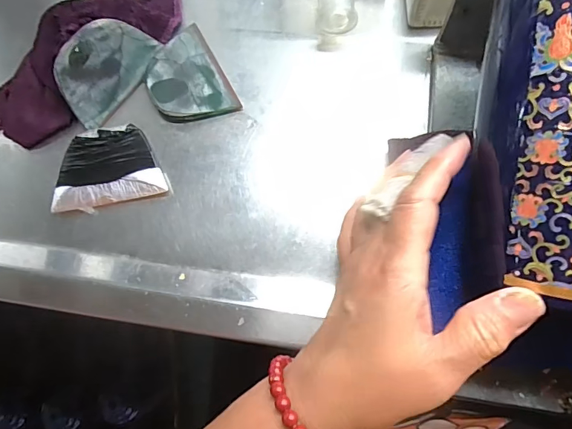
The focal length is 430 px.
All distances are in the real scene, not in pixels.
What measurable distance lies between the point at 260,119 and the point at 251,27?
81 mm

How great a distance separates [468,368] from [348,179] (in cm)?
16.7

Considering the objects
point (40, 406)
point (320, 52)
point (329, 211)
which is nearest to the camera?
point (329, 211)

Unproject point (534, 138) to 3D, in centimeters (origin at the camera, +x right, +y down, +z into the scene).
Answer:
(10.9, -3.3, 18.9)

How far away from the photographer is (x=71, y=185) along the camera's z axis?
1.051ft

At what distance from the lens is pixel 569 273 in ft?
0.604

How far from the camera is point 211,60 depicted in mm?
343

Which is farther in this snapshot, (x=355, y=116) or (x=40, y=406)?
(x=40, y=406)

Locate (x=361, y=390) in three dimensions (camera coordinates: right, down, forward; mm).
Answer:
(33, 77, 190)

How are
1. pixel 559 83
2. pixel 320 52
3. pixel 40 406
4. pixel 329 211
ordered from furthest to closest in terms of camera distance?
pixel 40 406 > pixel 320 52 > pixel 329 211 > pixel 559 83

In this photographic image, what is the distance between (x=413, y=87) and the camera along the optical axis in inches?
13.02

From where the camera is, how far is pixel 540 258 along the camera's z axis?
188mm

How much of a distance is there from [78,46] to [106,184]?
0.107 metres

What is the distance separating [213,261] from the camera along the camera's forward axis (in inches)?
12.12

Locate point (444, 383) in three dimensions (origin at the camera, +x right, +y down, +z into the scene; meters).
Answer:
(0.066, 0.071, 0.180)

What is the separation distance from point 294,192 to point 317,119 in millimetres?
62

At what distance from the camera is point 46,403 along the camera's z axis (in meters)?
0.726

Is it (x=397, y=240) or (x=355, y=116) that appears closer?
(x=397, y=240)

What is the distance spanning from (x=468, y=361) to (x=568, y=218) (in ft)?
0.242

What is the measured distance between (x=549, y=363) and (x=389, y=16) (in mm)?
272

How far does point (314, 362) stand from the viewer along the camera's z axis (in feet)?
0.686

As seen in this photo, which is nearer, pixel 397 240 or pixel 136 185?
pixel 397 240

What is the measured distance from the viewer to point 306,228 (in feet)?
1.009
